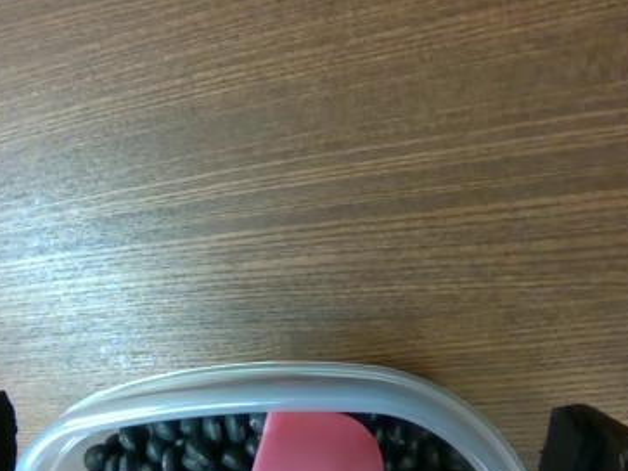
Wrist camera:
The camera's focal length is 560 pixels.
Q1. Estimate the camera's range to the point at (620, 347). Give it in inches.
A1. I'd estimate 7.9 inches.

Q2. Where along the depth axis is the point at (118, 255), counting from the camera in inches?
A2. It's about 9.9 inches away.

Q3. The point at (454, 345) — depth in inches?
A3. The camera is 8.4 inches from the point at (454, 345).

